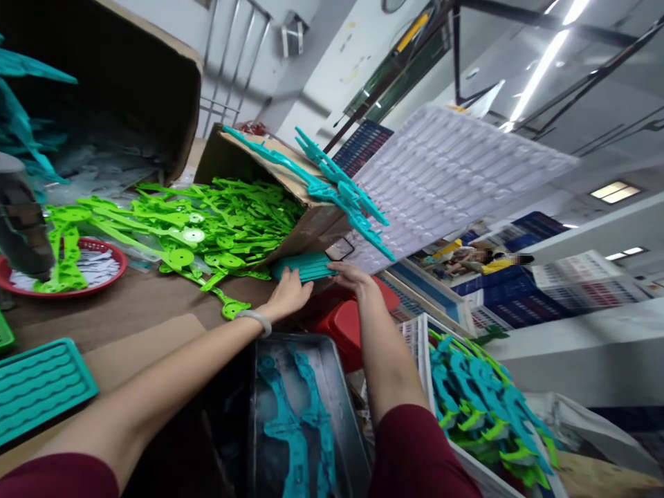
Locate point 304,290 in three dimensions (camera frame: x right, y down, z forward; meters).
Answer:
(-0.053, 0.103, 0.407)

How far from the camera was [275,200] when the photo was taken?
1.978ft

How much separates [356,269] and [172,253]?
15.92 inches

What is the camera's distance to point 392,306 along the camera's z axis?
4.795 ft

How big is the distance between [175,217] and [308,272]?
1.107ft

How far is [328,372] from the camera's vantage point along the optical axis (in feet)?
2.272

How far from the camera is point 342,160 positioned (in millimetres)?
1903

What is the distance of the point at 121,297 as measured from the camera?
0.287 m

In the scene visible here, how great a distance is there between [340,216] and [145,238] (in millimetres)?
422

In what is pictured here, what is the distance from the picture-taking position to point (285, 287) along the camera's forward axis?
39.9 cm

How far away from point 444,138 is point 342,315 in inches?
32.65

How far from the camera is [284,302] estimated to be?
1.159 ft

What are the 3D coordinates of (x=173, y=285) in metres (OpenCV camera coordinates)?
(-0.302, 0.094, 0.358)

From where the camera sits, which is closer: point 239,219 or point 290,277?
point 290,277

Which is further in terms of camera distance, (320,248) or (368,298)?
(320,248)

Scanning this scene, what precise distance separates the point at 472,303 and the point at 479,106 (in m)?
2.513

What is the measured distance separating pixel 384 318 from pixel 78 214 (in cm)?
60.3

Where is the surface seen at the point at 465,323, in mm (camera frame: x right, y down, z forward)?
(1042, 804, 2077)

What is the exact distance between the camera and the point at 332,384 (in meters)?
0.662

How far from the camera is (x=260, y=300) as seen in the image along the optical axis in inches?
18.40
